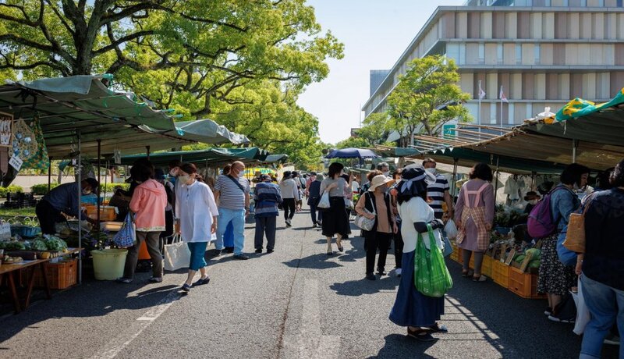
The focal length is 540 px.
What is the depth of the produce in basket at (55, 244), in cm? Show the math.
Opposite edges: (45, 242), (67, 245)
Actual span ≈ 30.3 cm
Apparent span = √((67 − 45)² + (245 − 242)²) = 22 px
Distance = focal length × actual span ÷ apparent span = 540 × 30.3 ÷ 22 = 743.7 cm
